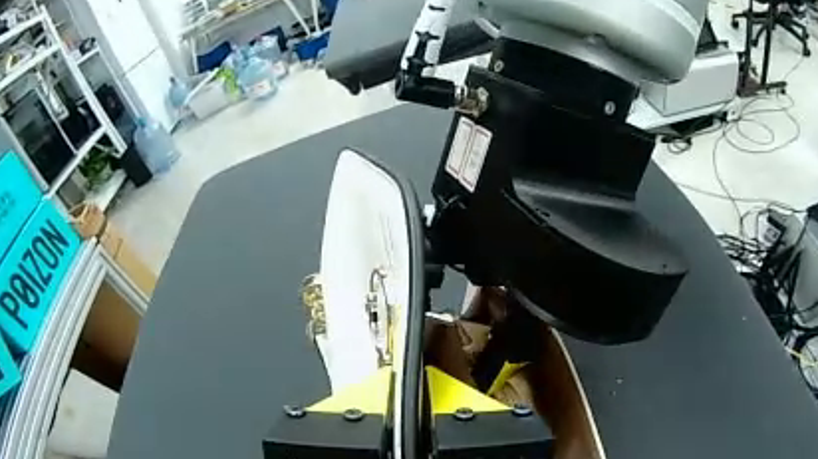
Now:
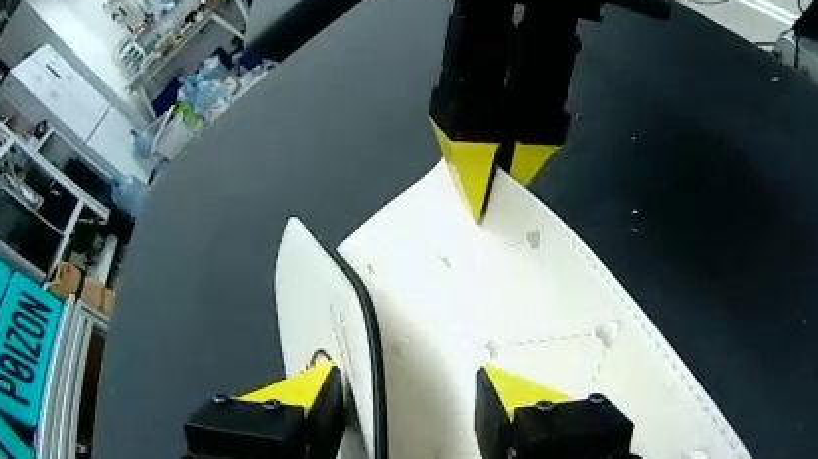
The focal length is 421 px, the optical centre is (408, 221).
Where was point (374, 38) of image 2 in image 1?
hidden
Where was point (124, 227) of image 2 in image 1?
[136, 169]
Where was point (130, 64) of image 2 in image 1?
[189, 13]
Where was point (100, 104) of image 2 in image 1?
[150, 41]
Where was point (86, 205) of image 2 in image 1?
[106, 134]
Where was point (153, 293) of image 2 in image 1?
[212, 292]
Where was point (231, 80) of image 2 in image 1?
[281, 64]
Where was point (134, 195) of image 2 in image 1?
[155, 141]
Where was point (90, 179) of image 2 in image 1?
[117, 110]
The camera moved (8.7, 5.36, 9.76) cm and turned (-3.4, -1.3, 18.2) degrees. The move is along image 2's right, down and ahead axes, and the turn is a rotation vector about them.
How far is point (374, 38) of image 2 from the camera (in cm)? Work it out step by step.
In image 1: hidden, so can't triangulate
Estimated depth: about 47.4 cm
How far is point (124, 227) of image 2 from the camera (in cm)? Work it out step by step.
In image 1: (136, 169)
Lens distortion: too large to triangulate
Estimated depth: about 298.2 cm
